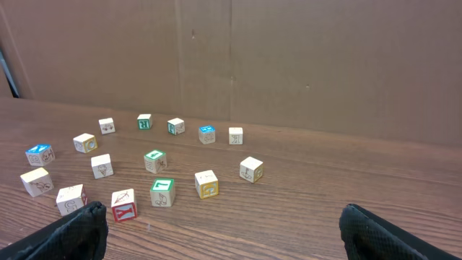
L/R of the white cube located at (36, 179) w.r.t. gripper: Left
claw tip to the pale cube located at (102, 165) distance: 38.6 cm
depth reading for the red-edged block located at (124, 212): 32.2 cm
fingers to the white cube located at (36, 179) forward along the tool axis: 22.6 cm
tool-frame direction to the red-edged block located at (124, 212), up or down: Down
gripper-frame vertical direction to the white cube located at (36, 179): Down
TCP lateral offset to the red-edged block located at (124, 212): Left: 14.5 cm
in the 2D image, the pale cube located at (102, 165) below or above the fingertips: Above
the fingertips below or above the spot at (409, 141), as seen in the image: Below
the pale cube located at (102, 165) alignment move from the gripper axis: Left: 22.4 cm and down: 15.7 cm
